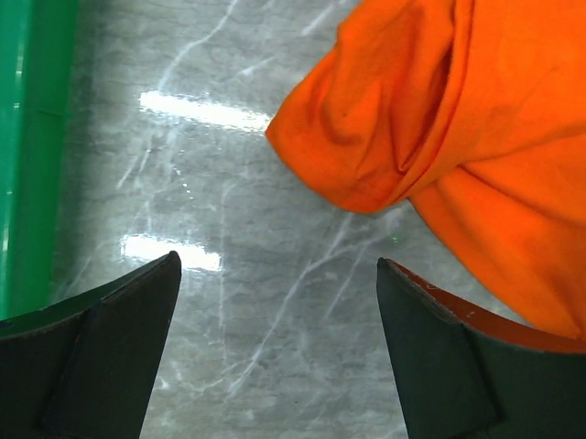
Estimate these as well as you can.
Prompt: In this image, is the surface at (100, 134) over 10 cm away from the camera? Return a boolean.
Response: true

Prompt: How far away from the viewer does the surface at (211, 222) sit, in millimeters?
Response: 232 mm

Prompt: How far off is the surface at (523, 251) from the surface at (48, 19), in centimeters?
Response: 31.0 cm

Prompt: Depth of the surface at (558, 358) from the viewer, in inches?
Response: 1.9 in

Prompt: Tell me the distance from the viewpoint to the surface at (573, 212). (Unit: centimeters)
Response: 23.4 cm

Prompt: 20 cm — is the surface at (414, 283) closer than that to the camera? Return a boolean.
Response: true

